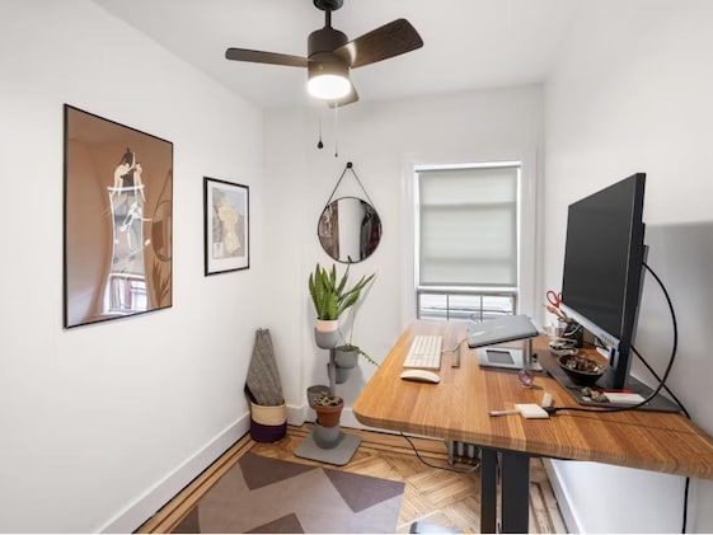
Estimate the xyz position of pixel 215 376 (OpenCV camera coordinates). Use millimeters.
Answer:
(-969, 752, 2462)

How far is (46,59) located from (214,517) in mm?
2261

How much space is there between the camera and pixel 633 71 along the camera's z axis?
1200mm

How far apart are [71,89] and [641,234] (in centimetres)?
212

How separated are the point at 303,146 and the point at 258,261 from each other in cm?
99

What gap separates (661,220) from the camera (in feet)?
3.52

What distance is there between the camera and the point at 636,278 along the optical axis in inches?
33.5

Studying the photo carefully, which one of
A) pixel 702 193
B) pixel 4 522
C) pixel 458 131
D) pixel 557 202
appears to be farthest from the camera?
pixel 458 131

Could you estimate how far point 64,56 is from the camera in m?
1.50

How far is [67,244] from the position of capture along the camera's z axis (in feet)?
4.93

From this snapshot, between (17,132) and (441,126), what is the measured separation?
2369 mm

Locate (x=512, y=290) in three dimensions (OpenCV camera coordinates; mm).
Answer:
(1144, 169, 2645)

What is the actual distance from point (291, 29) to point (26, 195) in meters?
1.40

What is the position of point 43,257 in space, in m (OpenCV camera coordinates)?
(-1.26, -0.04, 1.43)

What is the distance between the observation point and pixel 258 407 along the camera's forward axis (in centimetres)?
267

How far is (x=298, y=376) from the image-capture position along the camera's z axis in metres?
2.92

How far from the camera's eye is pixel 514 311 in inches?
105

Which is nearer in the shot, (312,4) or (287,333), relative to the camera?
(312,4)

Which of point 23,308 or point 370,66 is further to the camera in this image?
point 370,66

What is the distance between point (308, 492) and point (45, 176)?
80.3 inches

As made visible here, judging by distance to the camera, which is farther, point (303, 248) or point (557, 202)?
point (303, 248)

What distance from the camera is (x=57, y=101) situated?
147 cm

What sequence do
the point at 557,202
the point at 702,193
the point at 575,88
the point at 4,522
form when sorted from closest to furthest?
the point at 702,193 < the point at 4,522 < the point at 575,88 < the point at 557,202
